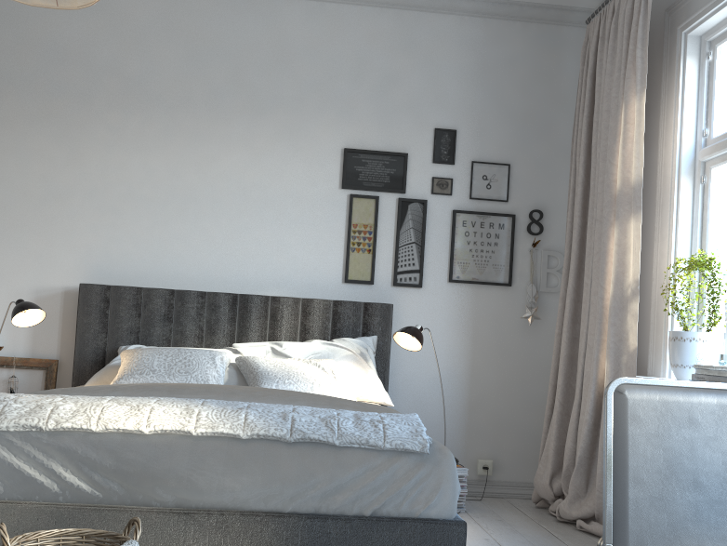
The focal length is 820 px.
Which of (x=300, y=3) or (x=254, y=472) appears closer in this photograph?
(x=254, y=472)

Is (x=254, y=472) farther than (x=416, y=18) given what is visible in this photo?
No

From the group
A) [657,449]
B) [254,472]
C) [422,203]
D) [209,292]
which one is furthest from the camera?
[422,203]

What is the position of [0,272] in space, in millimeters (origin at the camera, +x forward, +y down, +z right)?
(4471, -5, -1974)

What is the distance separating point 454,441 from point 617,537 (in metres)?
3.08

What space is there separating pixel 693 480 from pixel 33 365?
369 cm

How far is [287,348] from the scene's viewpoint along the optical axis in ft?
14.2

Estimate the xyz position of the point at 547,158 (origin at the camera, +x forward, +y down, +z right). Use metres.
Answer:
(4.83, -0.66, 1.07)

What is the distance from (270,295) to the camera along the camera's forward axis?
461cm

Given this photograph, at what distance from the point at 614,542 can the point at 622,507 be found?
0.07m

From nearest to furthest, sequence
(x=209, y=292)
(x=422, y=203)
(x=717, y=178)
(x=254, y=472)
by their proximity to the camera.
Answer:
(x=254, y=472)
(x=717, y=178)
(x=209, y=292)
(x=422, y=203)

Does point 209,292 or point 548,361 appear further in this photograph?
point 548,361

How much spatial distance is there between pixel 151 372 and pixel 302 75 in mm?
1979

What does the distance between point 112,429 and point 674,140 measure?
286cm

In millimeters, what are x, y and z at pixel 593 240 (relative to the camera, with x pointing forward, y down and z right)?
(4133, -161, 1148)

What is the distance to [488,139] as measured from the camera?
480 centimetres

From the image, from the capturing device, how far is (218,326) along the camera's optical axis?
14.4 feet

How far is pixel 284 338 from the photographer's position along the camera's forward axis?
4.43 meters

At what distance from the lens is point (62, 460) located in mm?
2328

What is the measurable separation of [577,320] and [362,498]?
222 centimetres

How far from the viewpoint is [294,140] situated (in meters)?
4.69

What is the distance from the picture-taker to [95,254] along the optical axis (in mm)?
4527

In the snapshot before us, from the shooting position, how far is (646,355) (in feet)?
13.2
